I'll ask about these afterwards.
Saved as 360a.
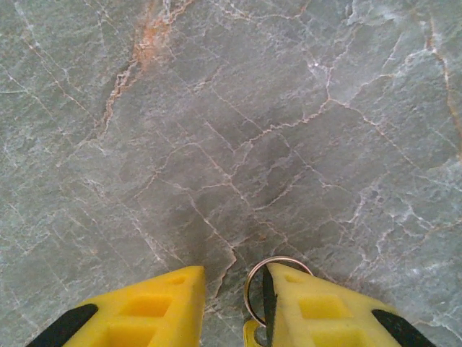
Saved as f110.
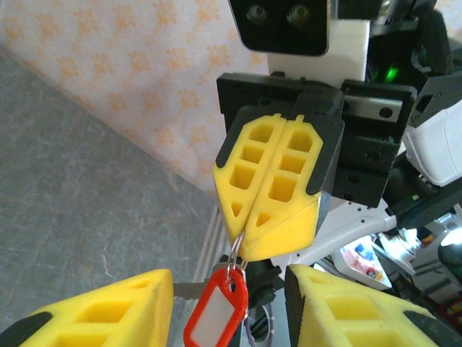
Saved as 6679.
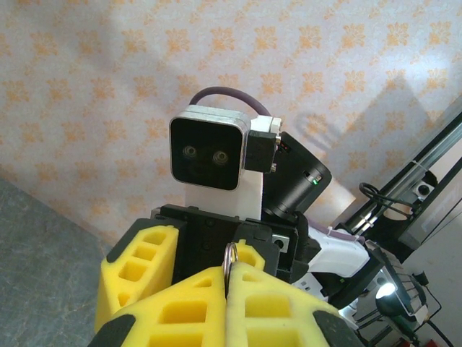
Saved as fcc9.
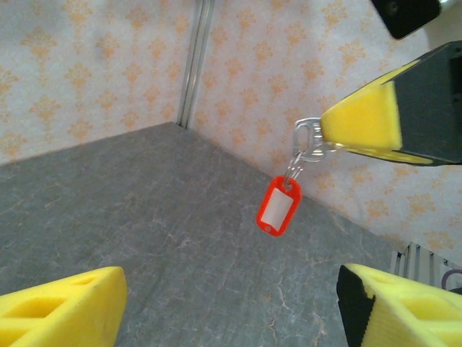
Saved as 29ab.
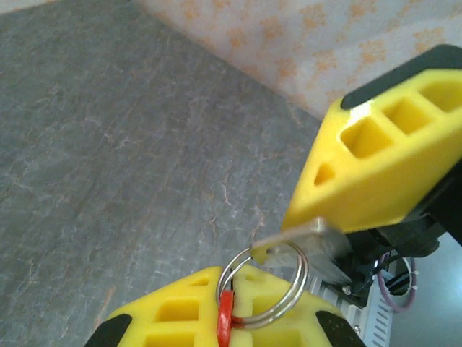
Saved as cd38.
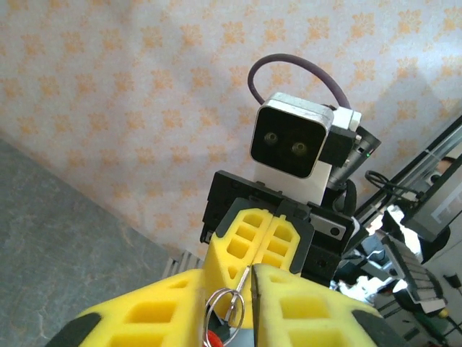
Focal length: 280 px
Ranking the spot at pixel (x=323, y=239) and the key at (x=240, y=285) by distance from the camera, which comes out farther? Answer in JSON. {"value": "spot at pixel (x=323, y=239)"}
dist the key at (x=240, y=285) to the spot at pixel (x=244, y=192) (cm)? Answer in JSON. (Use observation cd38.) {"value_cm": 7.6}
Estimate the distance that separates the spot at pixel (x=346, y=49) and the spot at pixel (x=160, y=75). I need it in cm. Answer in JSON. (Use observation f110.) {"value_cm": 60.8}
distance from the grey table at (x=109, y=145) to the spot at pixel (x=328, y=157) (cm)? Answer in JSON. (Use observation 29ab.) {"value_cm": 43.1}
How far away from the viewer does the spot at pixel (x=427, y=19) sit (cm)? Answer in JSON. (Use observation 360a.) {"value_cm": 8.2}
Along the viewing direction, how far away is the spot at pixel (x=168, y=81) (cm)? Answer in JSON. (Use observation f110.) {"value_cm": 67.8}
